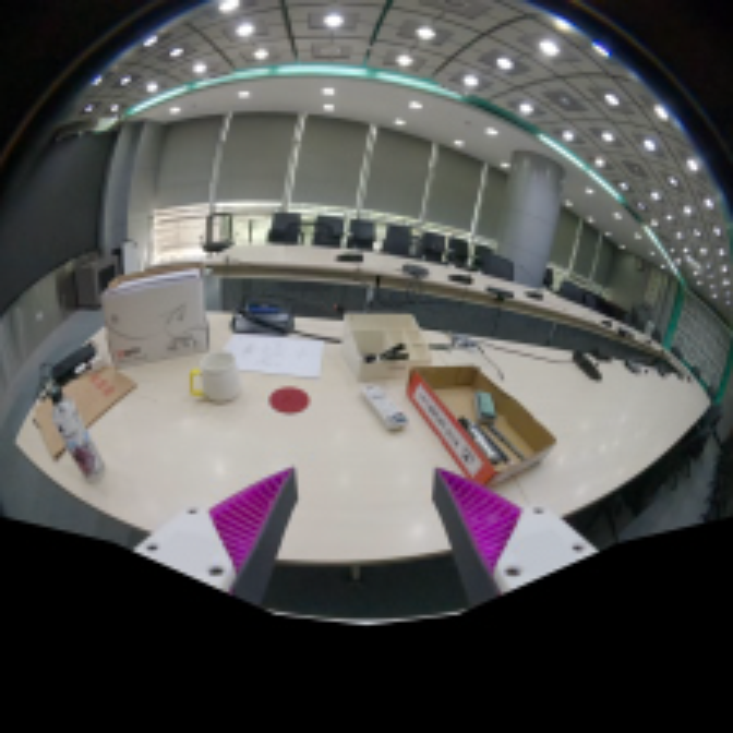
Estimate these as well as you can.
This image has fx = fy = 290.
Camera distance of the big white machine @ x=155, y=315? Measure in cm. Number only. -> 58.2
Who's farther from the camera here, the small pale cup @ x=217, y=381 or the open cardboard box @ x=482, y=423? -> open cardboard box
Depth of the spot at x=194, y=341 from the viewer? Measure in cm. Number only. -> 69.1
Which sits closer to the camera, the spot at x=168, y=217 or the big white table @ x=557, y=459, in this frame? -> big white table @ x=557, y=459
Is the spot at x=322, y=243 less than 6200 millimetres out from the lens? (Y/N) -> Y.
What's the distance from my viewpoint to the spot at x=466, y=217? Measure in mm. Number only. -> 5541
